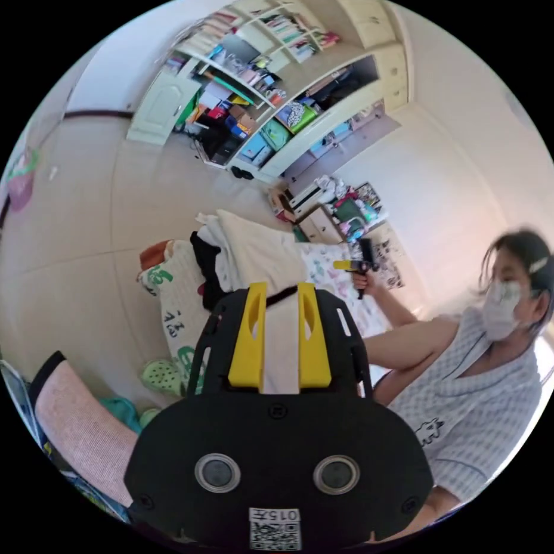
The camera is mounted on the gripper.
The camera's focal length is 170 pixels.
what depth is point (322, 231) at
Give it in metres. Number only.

2.17

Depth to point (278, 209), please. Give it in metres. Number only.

2.14

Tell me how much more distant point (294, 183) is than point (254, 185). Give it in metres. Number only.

0.57

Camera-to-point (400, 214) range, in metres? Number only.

2.03

